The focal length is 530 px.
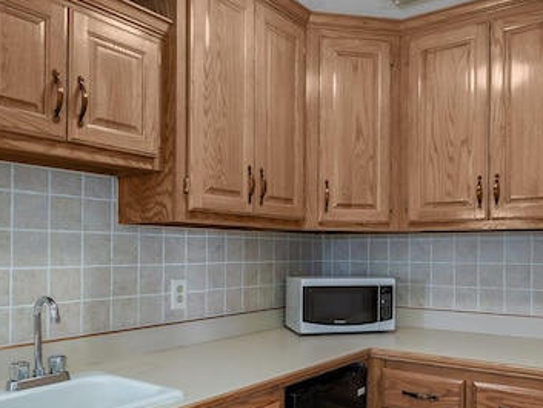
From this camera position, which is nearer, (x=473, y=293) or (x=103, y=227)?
(x=103, y=227)

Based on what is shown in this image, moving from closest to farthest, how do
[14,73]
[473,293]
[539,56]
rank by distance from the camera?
[14,73] → [539,56] → [473,293]

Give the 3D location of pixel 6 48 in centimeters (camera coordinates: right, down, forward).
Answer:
(-65, -38, 139)

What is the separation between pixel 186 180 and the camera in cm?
176

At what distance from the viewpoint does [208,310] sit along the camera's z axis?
2.23m

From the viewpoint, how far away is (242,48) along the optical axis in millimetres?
2005

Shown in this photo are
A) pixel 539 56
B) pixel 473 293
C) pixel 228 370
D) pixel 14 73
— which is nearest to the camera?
pixel 14 73

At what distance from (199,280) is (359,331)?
0.76 m

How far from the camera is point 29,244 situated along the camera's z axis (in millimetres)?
1673

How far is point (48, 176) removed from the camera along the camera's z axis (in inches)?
68.4

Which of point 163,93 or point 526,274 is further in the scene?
point 526,274

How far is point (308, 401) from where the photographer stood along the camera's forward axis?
168 centimetres

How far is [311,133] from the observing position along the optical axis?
7.53ft

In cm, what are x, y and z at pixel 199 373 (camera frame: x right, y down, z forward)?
(-23, 54, 165)

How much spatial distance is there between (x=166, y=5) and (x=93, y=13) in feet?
1.02

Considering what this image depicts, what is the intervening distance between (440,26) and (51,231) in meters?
1.73

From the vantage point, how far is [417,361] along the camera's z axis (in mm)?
1929

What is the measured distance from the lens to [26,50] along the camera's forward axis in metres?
1.43

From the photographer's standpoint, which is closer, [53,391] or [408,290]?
[53,391]

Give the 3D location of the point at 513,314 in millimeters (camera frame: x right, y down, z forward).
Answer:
(1100, 503, 2319)

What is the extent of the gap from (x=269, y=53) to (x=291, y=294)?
3.51ft

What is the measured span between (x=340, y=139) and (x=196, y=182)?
80 cm

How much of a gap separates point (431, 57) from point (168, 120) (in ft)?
3.92
